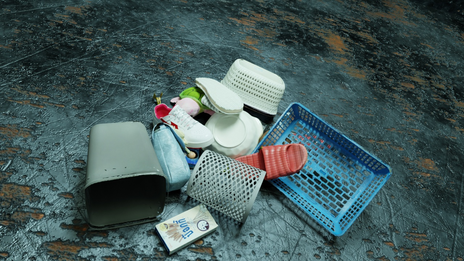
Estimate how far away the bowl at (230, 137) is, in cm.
108.7
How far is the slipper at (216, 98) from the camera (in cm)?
112.5
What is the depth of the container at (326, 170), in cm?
104.4
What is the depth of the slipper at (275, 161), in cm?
101.4
